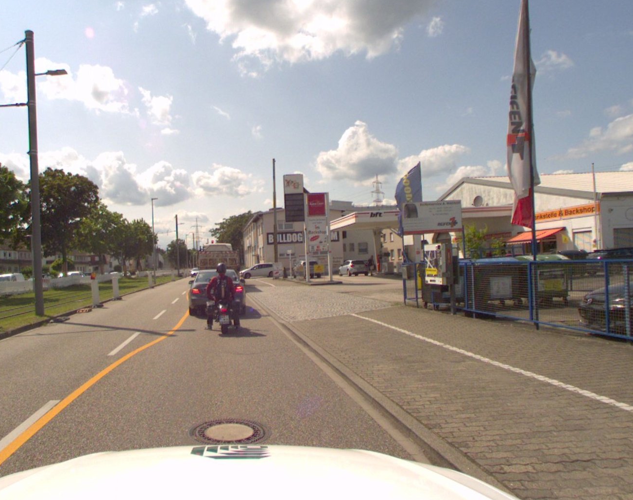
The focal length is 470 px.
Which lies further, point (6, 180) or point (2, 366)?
point (6, 180)

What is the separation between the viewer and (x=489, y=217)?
133ft

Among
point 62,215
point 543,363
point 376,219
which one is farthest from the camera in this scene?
point 62,215

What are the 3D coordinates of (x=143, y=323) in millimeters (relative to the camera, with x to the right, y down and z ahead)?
(-4983, 2067, 12661)

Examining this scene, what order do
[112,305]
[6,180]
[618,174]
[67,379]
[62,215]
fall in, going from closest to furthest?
[67,379] → [112,305] → [6,180] → [62,215] → [618,174]

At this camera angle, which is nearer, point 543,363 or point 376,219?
point 543,363

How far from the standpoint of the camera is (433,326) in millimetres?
10642

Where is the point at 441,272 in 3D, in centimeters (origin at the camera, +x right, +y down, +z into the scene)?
(291, 56, 1249)

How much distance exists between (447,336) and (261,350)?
136 inches

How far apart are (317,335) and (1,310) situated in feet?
56.2

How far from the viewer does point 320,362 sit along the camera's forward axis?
7.63 m

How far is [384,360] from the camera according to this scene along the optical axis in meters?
7.35

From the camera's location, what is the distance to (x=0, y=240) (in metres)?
29.3

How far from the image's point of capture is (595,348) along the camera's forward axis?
762 centimetres

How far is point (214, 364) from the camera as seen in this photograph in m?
7.23

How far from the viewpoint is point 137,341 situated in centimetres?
934

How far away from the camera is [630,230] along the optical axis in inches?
1249

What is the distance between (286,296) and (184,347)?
13082 millimetres

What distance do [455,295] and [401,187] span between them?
505 inches

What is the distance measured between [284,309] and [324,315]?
2.57 m

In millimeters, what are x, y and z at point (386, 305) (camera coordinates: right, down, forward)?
(2013, 1749, 15557)

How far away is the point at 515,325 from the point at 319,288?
53.1 ft

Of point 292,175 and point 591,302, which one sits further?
point 292,175
